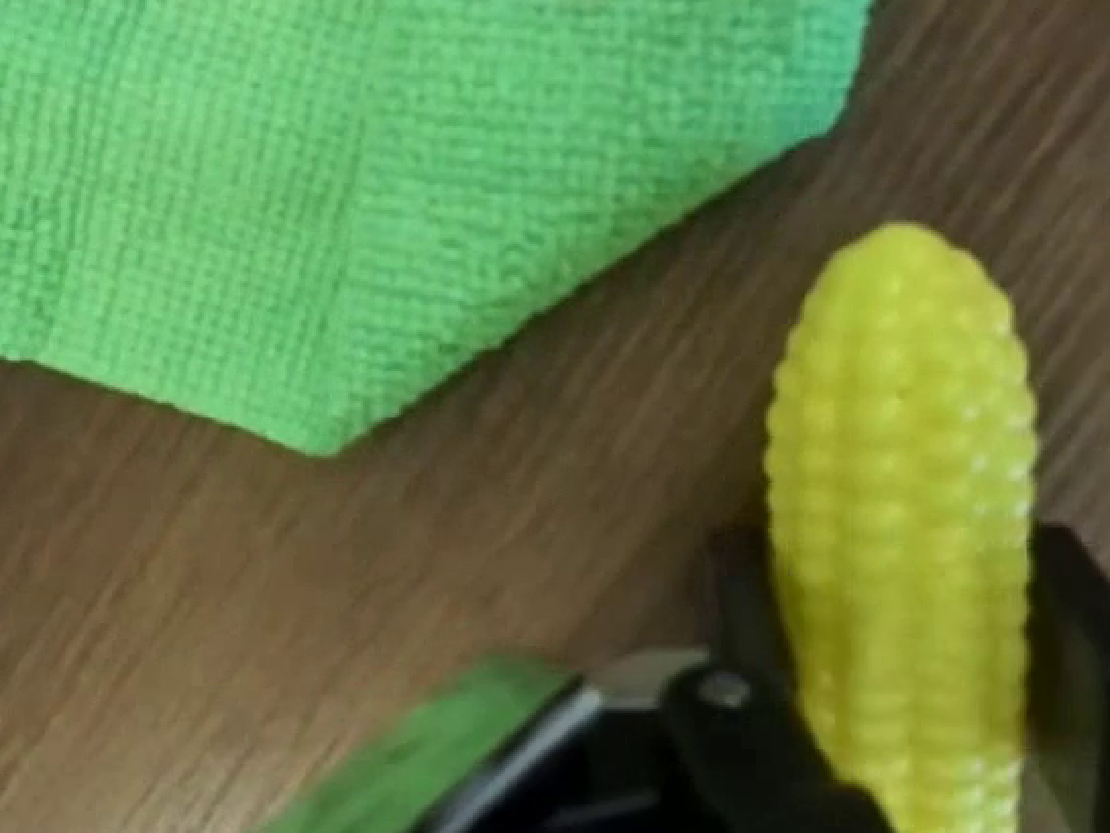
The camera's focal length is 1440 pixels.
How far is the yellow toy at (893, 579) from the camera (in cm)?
15.4
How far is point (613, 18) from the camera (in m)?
0.142
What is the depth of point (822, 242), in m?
0.165
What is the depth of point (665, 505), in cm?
17.5
